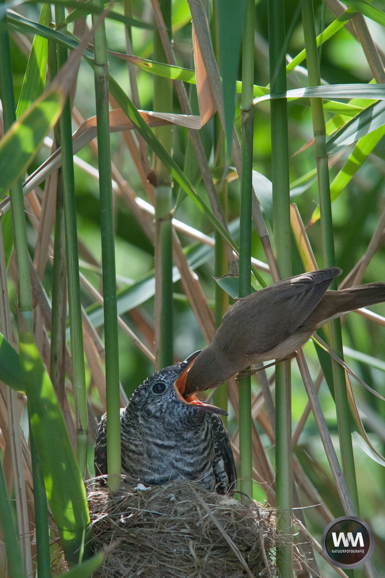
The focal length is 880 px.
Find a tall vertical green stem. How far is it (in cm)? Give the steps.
Position in the image: (106, 253)
Edge pixels: (99, 0), (113, 489)
Apparent size = √((113 − 99)² + (489 − 0)²) = 489 px
Real size ≈ 26.4 cm
Distance = focal length × real size ÷ apparent size = 880 × 26.4 ÷ 489 = 47.5 cm
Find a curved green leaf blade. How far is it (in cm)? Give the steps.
Position in the image: (166, 158)
Edge pixels: (109, 80), (238, 251)
Apparent size = √((238 − 109)² + (251 − 80)²) = 214 px
Real size ≈ 12.3 cm
Distance = focal length × real size ÷ apparent size = 880 × 12.3 ÷ 214 = 50.6 cm
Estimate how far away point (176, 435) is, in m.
0.61
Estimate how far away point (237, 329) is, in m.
0.57
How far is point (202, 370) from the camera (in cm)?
59.1
